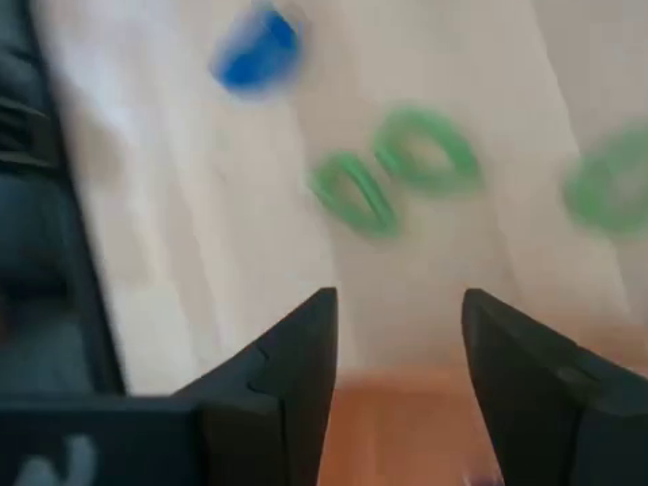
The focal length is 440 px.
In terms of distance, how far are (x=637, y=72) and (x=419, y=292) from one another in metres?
0.152

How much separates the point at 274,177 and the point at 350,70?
0.260 ft

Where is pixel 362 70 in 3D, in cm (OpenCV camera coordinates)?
(2.3, -10.0, 25.5)

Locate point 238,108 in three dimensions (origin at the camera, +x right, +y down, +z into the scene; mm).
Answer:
(-55, -87, 292)

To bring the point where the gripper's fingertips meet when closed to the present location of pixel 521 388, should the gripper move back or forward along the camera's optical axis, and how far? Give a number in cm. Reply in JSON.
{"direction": "back", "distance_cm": 3.5}

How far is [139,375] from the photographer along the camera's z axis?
33.3cm

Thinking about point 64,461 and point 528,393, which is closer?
point 64,461

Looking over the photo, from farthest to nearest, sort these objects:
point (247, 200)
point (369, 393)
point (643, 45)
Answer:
point (247, 200)
point (369, 393)
point (643, 45)

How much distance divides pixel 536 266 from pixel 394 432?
0.120 metres

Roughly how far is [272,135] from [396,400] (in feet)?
0.577

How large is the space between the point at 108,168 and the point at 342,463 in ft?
0.876

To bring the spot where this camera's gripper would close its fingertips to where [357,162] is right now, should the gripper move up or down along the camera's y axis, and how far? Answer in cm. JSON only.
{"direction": "up", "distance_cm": 6.5}

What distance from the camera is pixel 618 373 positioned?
6.3 cm

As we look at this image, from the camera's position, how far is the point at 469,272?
230 mm

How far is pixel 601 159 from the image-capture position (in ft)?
0.663

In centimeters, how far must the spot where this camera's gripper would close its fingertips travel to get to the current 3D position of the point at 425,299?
13.8

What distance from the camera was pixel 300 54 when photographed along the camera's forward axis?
272 mm

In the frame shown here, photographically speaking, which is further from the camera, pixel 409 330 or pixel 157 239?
pixel 157 239

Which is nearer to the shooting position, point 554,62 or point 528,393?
point 528,393

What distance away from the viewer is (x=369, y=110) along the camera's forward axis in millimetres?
254

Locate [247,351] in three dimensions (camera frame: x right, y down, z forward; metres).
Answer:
(-0.012, 0.018, 0.073)

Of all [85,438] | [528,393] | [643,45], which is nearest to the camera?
[85,438]

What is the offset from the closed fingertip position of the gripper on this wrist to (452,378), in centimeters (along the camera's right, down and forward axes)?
(4.9, 5.5, 12.4)

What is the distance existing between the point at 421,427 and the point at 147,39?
0.318 m

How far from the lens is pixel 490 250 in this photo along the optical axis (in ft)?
0.739

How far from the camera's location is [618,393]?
0.057m

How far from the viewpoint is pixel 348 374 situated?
0.261 m
